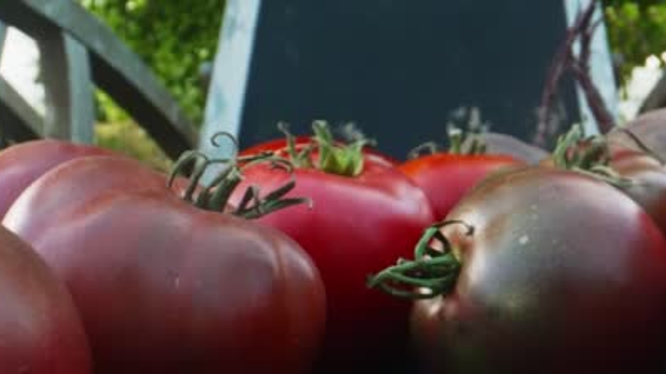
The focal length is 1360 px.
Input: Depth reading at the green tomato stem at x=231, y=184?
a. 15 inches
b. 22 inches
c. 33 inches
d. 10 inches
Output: a. 15 inches
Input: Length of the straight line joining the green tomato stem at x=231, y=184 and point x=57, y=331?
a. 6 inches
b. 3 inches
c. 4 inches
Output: c. 4 inches
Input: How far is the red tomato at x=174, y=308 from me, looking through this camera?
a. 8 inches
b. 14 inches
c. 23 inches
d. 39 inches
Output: b. 14 inches
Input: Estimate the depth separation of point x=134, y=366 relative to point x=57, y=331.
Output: 2 inches.
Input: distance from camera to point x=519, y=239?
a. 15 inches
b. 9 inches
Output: a. 15 inches
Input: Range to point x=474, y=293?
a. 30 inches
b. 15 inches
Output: b. 15 inches
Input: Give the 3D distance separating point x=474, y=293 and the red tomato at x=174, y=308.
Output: 3 inches.
